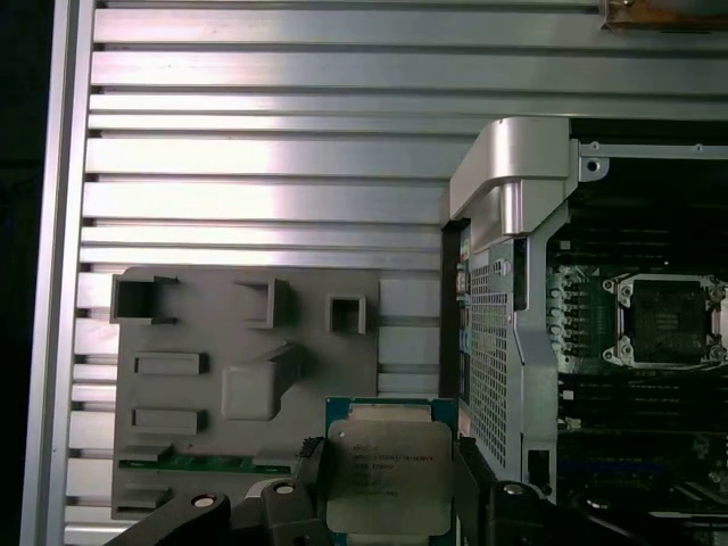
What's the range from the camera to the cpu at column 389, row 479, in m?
0.153
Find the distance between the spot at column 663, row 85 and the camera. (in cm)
39.0
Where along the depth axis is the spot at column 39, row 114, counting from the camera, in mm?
1226
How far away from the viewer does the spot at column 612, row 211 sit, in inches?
14.2
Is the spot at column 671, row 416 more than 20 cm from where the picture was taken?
yep
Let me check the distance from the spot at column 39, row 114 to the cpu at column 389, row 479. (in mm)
1494
